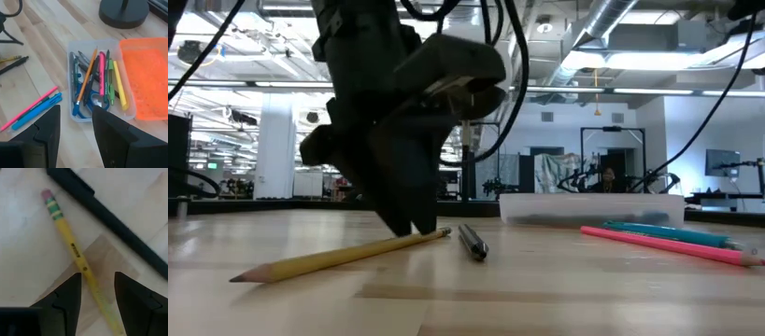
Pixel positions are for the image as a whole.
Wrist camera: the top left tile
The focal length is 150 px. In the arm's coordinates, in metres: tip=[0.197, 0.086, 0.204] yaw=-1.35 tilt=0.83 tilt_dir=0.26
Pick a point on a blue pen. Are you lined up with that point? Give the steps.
Blue pen: at (39, 110)
Where the gripper would land if lowered straight down: (72, 144)
Error right in the image ≈ -0.072 m
Error up in the image ≈ 0.072 m
Image right, in the arm's axes = (cos(yaw), sin(yaw)) = (cos(-1.35), sin(-1.35)) = (0.219, -0.976)
Image up, in the arm's axes = (-sin(yaw), cos(yaw)) = (0.976, 0.219)
Move = error right × image right + error up × image up = -0.072 × (0.219, -0.976) + 0.072 × (0.976, 0.219) = (0.055, 0.086) m
Target = tip + move = (0.197, 0.086) + (0.055, 0.086) = (0.252, 0.172) m
Length of the move = √(0.055² + 0.086²) = 0.102 m
Lined up (within 0.02 m)? 0.102 ≥ 0.02, so no
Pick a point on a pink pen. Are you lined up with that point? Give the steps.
Pink pen: at (29, 108)
Where the gripper would land if lowered straight down: (72, 144)
Error right in the image ≈ -0.097 m
Error up in the image ≈ 0.078 m
Image right, in the arm's axes = (cos(yaw), sin(yaw)) = (cos(-1.35), sin(-1.35)) = (0.219, -0.976)
Image up, in the arm's axes = (-sin(yaw), cos(yaw)) = (0.976, 0.219)
Move = error right × image right + error up × image up = -0.097 × (0.219, -0.976) + 0.078 × (0.976, 0.219) = (0.055, 0.112) m
Target = tip + move = (0.197, 0.086) + (0.055, 0.112) = (0.252, 0.198) m
Length of the move = √(0.055² + 0.112²) = 0.125 m
Lined up (within 0.02 m)? 0.125 ≥ 0.02, so no
